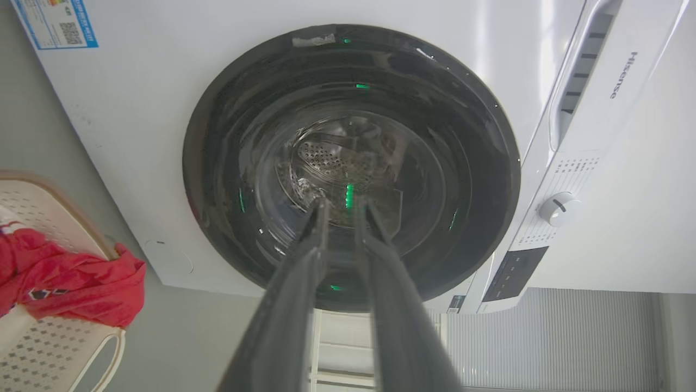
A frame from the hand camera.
How far off is the spot at (159, 288) from whoever took this picture?
=> 64.4 centimeters
Looking at this photo, what's the depth of the spot at (280, 173)?
=> 45.2 centimeters
Could you estimate how far the spot at (532, 161) is from the camera?
=> 39.7 centimeters
Please report the distance between the lens and the spot at (189, 183).
=> 40.6 centimeters
What's the range from the camera to the spot at (544, 144)?
=> 38.3 centimeters
